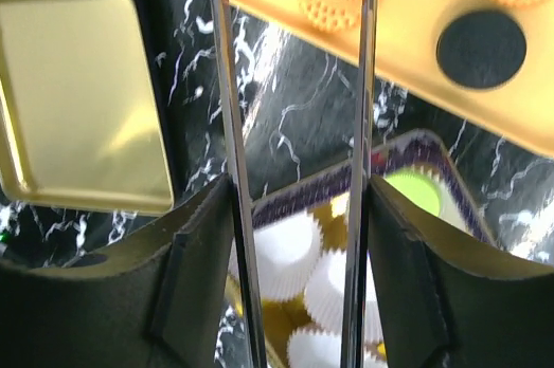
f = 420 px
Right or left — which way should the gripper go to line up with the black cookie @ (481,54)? right
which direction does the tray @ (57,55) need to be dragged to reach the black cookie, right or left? right
